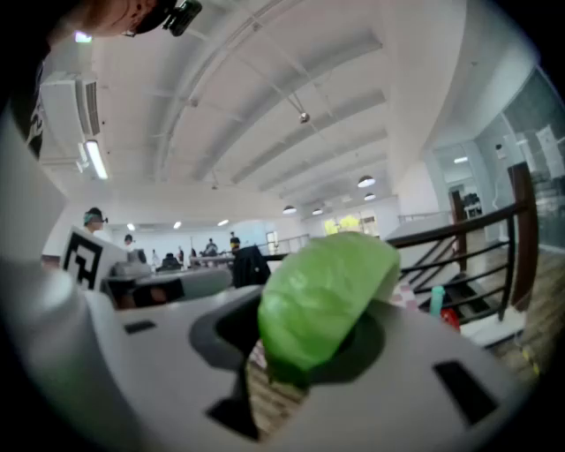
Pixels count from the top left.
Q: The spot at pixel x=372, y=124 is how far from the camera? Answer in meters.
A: Approx. 2.80 m.
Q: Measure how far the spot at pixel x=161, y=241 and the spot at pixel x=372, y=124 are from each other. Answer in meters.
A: Approx. 7.64 m.
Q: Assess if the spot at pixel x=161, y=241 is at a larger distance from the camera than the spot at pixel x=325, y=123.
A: Yes.
